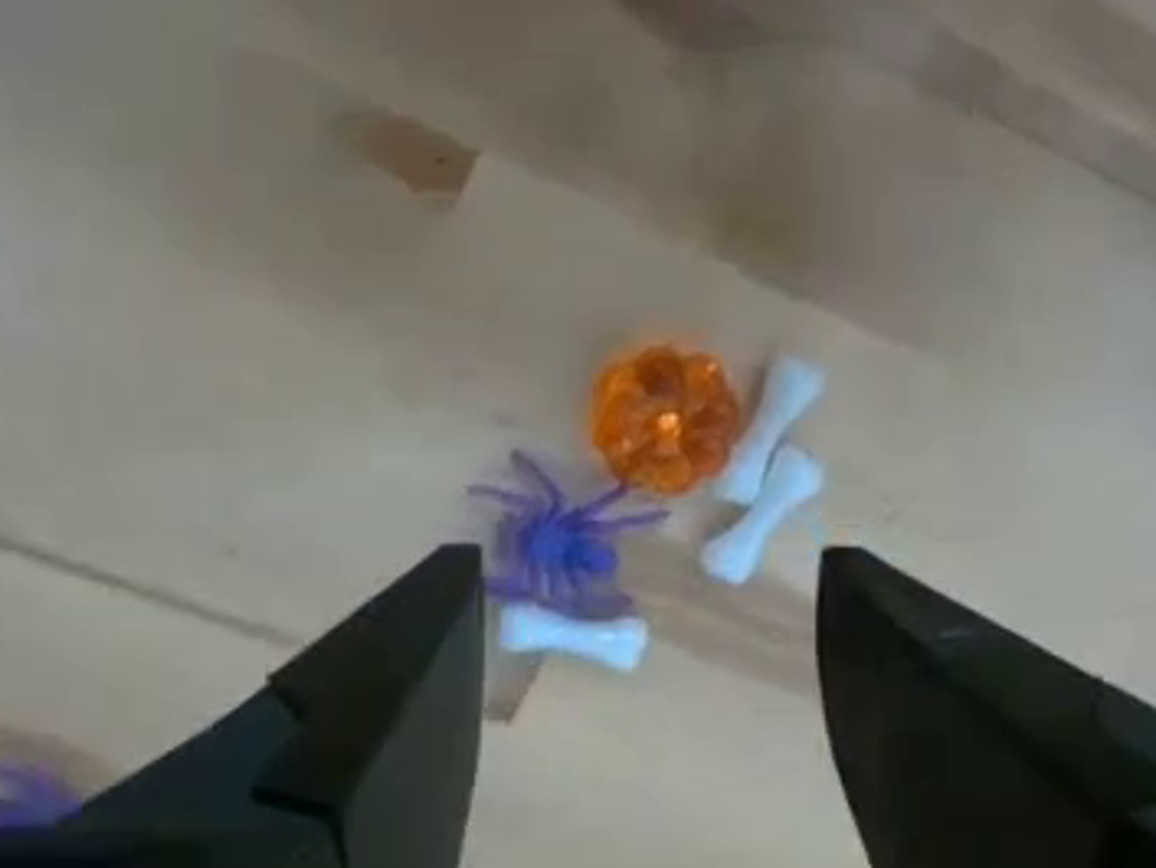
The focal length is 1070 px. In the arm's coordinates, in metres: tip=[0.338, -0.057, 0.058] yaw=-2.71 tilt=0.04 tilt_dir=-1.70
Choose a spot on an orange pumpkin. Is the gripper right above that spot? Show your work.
Orange pumpkin: at (663, 411)
Going straight down, the gripper lands at: (629, 414)
Gap right in the picture: about 0.006 m
Gap up in the picture: about 0.001 m
Picture right, in the arm's axes = (cos(yaw), sin(yaw)) = (cos(-2.71), sin(-2.71)) = (-0.908, -0.418)
Picture up, in the arm's axes = (-sin(yaw), cos(yaw)) = (0.418, -0.908)
Move = gap right * picture right + gap up * picture up = 0.006 * (-0.908, -0.418) + 0.001 * (0.418, -0.908) = (-0.005, -0.003) m
New position = tip + move = (0.338, -0.057) + (-0.005, -0.003) = (0.333, -0.060) m
Length of the move = sqrt((-0.005)^2 + (-0.003)^2) = 0.006 m
Lined up (within 0.02 m)? 0.006 < 0.02, so yes
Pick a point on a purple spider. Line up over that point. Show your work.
Purple spider: at (564, 538)
Going straight down, the gripper lands at: (629, 414)
Gap right in the picture: about -0.010 m
Gap up in the picture: about -0.022 m
Picture right, in the arm's axes = (cos(yaw), sin(yaw)) = (cos(-2.71), sin(-2.71)) = (-0.908, -0.418)
Picture up, in the arm's axes = (-sin(yaw), cos(yaw)) = (0.418, -0.908)
Move = gap right * picture right + gap up * picture up = -0.010 * (-0.908, -0.418) + (-0.022) * (0.418, -0.908) = (0.000, 0.024) m
New position = tip + move = (0.338, -0.057) + (0.000, 0.024) = (0.338, -0.033) m
Length of the move = sqrt(0.000^2 + 0.024^2) = 0.024 m
Lined up before the move (within 0.02 m)? 0.024 >= 0.02, so no
